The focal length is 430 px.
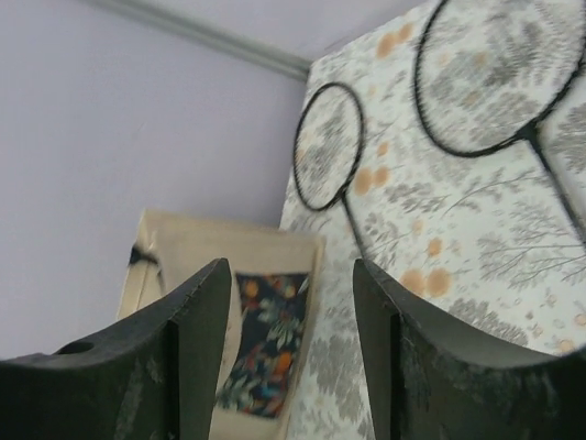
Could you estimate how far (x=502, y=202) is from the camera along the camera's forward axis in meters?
0.402

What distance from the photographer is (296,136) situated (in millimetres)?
823

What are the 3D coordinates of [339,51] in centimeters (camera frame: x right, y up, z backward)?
(8.1, 29.5, -74.7)

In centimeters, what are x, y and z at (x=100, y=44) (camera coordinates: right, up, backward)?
(-32.3, 29.5, -71.6)

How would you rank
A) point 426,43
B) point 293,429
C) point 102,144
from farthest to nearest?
point 102,144 → point 293,429 → point 426,43

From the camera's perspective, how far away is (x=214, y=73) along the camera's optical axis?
31.67 inches

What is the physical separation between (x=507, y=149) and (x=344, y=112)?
0.326 meters

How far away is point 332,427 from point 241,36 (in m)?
0.671

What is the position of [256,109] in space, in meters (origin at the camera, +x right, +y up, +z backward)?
(-0.071, 0.217, -0.846)

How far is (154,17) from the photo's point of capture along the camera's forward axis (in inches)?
29.16

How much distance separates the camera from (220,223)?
65.8cm

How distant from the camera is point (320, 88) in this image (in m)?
0.774

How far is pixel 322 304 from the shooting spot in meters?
0.642

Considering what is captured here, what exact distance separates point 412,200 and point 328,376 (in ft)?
0.883

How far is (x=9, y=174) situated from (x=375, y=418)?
73.6cm

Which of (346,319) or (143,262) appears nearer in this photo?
(346,319)

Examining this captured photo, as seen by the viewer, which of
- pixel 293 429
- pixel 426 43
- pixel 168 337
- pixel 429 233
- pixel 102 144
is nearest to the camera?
pixel 168 337

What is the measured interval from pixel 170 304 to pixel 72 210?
2.288 ft

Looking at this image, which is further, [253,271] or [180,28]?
[180,28]

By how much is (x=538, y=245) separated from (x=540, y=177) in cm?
6.0

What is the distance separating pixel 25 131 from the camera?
2.215ft

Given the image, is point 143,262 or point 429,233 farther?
point 143,262

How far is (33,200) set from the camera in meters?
0.686
